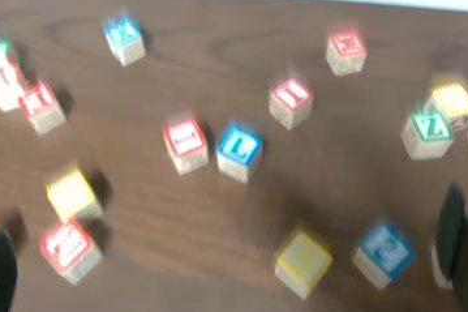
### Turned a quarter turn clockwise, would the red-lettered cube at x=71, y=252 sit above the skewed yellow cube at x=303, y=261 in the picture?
Yes.

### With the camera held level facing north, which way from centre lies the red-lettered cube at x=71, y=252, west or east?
West.

